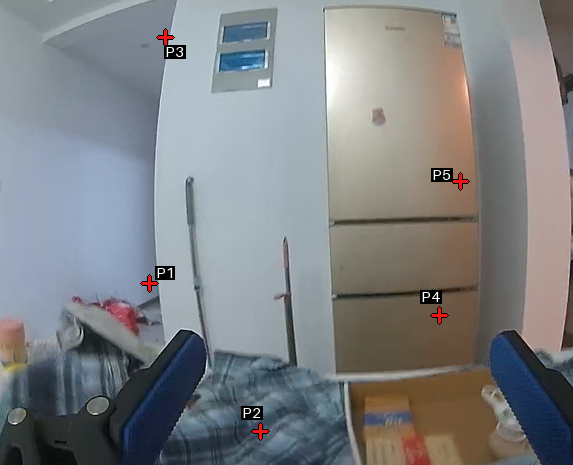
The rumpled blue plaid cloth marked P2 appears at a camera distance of 0.324 m.
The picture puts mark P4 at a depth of 1.082 m.
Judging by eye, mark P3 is 2.355 m from the camera.
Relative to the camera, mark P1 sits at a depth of 3.672 m.
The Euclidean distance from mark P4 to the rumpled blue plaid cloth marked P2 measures 0.947 m.
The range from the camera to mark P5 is 1.059 m.
